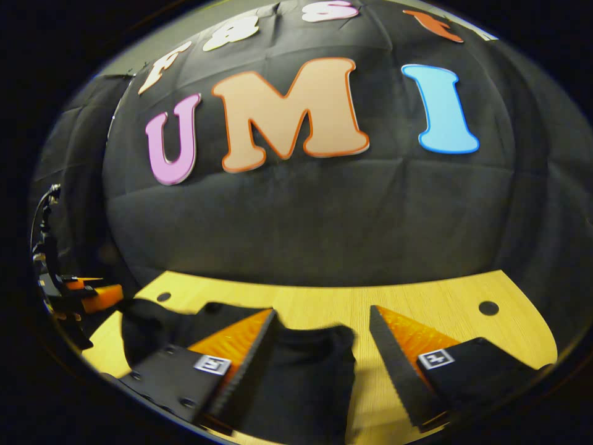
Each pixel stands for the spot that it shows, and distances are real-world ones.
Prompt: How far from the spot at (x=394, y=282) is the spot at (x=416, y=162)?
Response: About 345 millimeters.

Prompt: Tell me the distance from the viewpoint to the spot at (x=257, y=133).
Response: About 446 millimeters.

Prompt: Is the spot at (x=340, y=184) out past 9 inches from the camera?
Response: Yep.

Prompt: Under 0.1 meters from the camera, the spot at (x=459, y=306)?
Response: Nope.

